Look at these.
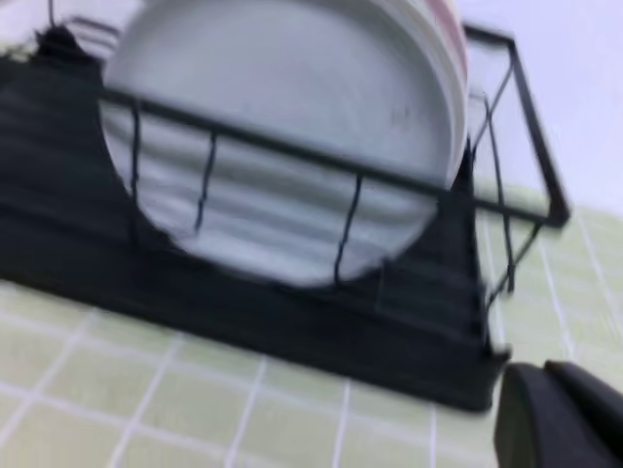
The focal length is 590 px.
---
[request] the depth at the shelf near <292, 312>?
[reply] roughly 0.341 metres
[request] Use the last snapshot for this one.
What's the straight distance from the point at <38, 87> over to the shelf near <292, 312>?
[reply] roughly 0.298 metres
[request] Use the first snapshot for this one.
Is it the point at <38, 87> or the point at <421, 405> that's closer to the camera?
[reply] the point at <421, 405>
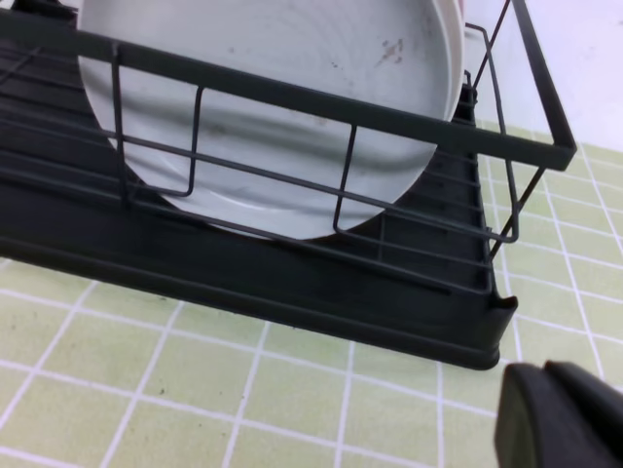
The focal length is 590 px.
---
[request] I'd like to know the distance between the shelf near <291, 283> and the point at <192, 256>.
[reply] roughly 0.057 metres
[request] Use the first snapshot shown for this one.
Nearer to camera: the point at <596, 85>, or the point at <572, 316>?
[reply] the point at <572, 316>
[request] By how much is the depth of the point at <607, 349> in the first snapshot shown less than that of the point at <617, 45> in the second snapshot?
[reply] 0.099 metres
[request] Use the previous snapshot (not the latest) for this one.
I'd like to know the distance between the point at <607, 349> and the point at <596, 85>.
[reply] roughly 0.240 metres
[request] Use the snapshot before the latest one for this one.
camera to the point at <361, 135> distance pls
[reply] roughly 0.342 metres
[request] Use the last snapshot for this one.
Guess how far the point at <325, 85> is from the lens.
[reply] roughly 0.328 metres
